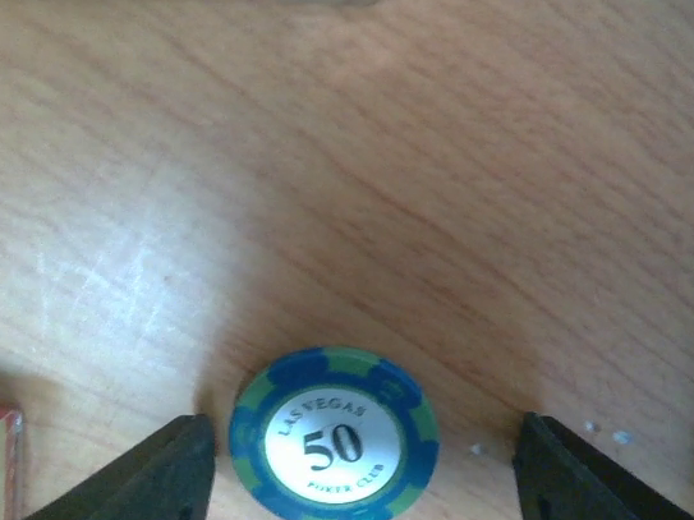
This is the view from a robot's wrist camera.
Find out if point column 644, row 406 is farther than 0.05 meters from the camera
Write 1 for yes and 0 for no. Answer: 1
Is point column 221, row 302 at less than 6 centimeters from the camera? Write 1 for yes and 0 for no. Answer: 0
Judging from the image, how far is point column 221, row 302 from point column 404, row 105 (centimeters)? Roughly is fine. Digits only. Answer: 5
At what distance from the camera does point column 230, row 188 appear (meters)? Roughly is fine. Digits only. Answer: 0.09
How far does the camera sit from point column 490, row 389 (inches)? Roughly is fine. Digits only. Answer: 4
